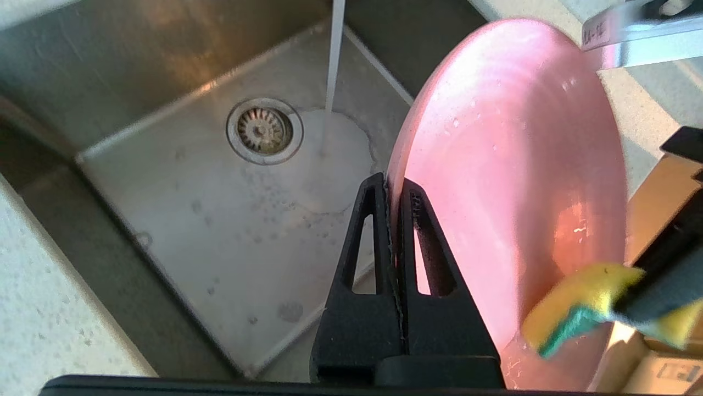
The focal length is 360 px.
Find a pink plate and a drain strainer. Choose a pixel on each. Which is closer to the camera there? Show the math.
Pink plate: pixel (508, 150), depth ~ 19.8 cm
Drain strainer: pixel (264, 125), depth ~ 56.6 cm
Depths: 19.8 < 56.6
Answer: pink plate
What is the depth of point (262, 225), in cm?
51.7
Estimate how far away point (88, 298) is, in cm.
25.7
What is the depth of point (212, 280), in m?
0.48
